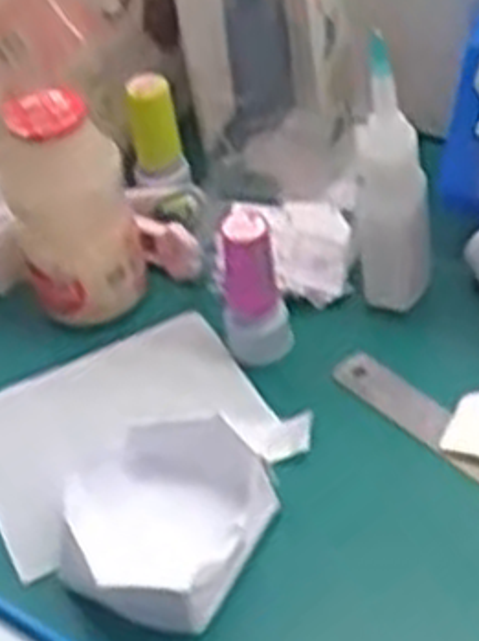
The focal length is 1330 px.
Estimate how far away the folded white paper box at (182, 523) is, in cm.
43.5
